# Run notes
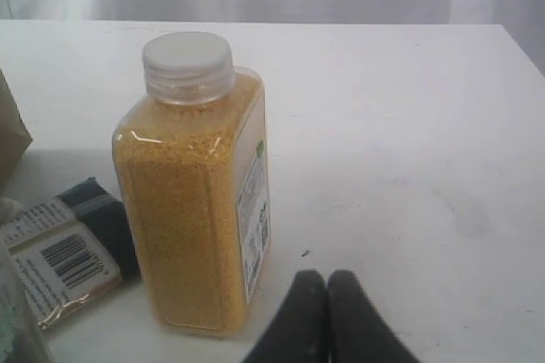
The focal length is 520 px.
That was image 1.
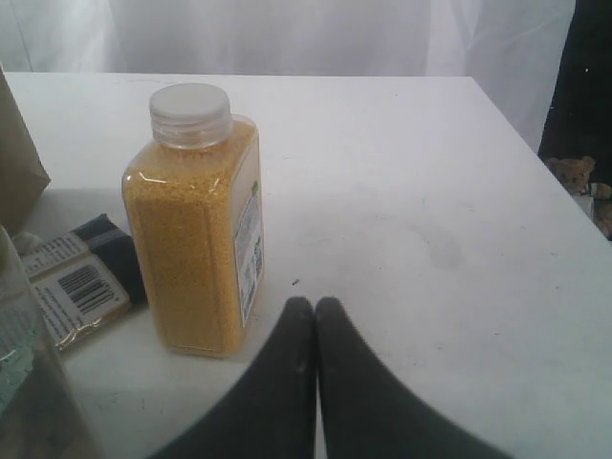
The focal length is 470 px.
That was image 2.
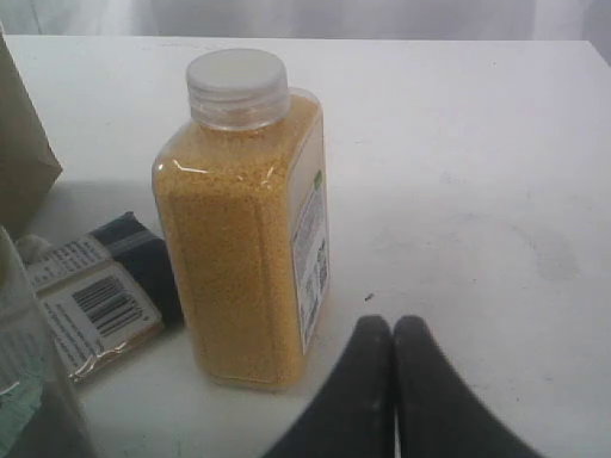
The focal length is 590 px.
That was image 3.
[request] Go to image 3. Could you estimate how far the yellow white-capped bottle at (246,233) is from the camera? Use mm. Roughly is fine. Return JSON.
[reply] {"value_mm": 241}
